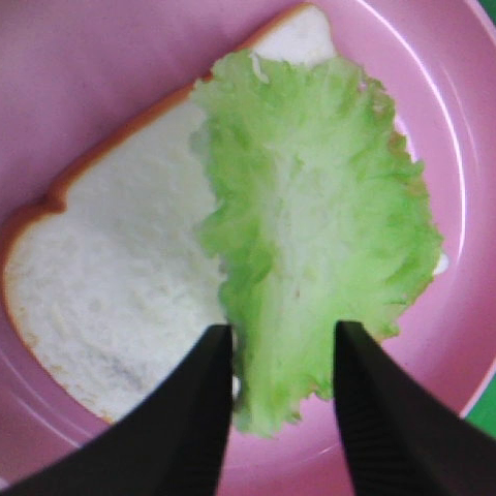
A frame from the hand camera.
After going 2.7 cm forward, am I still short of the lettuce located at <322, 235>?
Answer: Yes.
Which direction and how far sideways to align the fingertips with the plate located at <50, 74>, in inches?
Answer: Left by 2.6 in.
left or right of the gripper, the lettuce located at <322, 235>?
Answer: Right.
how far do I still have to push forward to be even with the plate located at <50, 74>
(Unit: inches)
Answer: 2.0 in.
